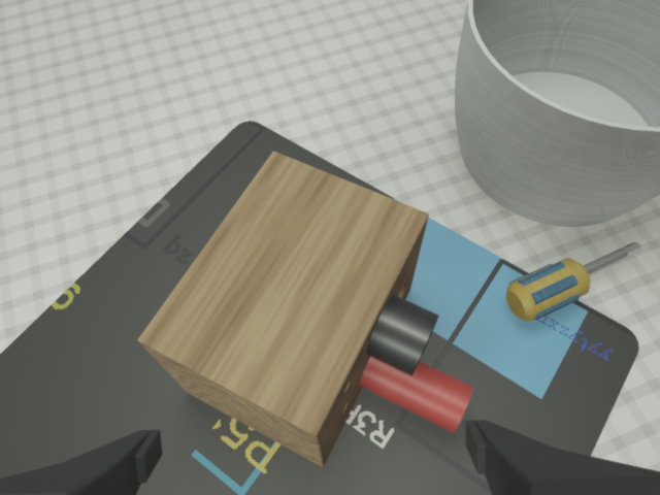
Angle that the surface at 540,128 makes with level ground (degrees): 89
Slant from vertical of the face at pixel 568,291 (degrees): 37
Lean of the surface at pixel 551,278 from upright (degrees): 82
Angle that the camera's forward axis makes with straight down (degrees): 30
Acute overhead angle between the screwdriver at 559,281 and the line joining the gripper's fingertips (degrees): 24
